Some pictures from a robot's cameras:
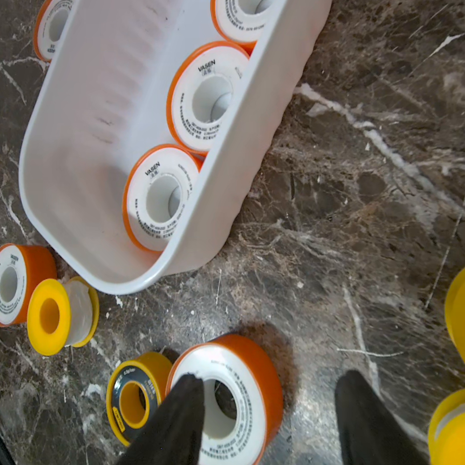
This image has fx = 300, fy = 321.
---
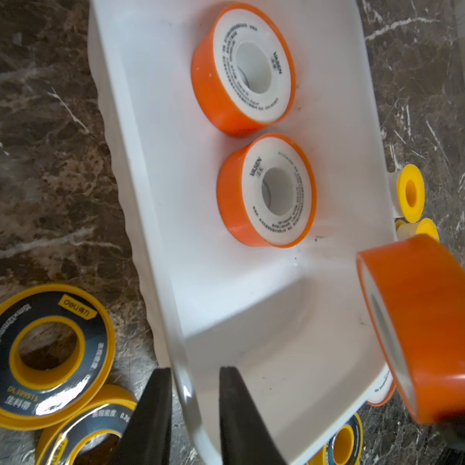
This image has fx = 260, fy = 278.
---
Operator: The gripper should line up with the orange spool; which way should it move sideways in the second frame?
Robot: Right.
